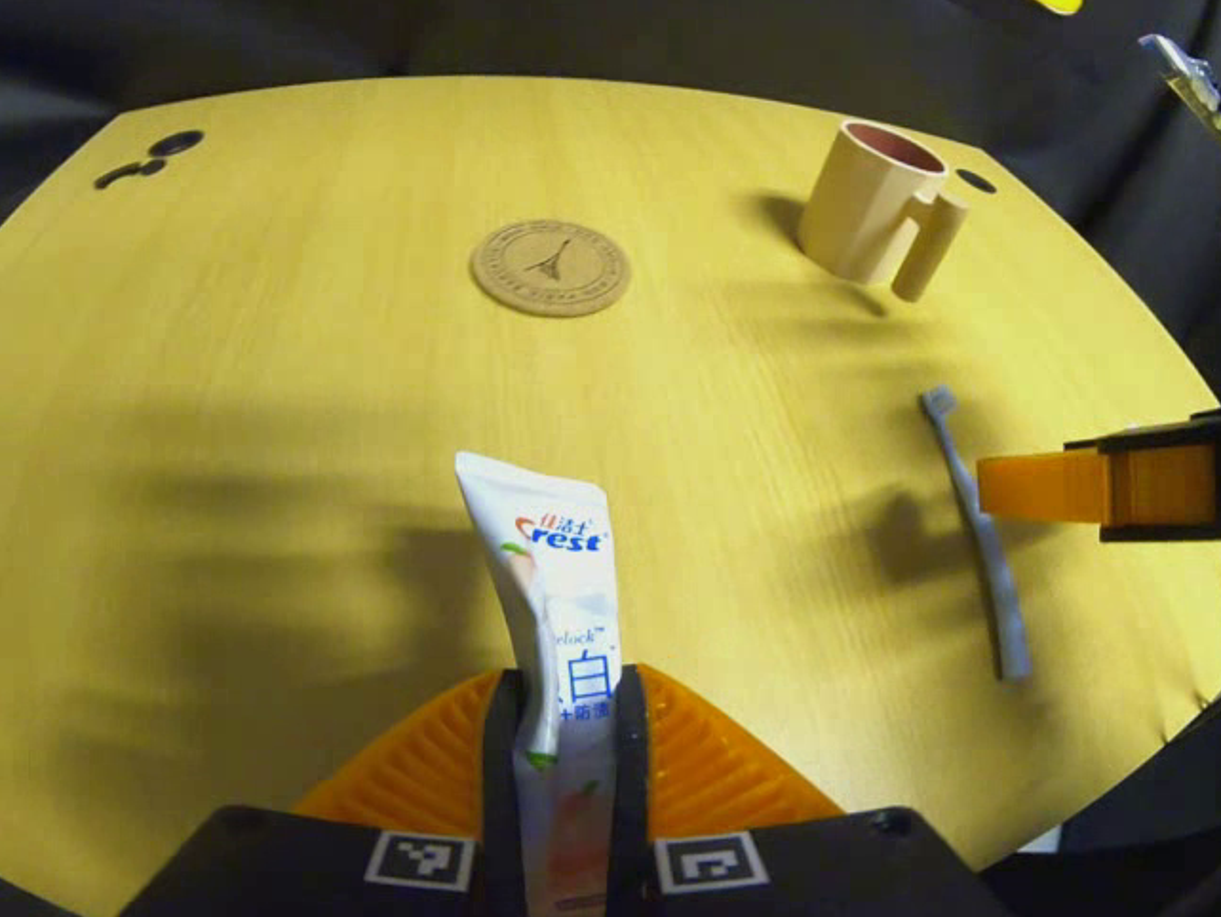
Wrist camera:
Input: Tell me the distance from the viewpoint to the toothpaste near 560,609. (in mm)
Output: 126 mm
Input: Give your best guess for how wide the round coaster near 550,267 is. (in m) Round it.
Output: 0.09 m
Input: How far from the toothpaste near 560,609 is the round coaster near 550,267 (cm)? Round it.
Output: 25 cm
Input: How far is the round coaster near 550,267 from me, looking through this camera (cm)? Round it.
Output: 34 cm
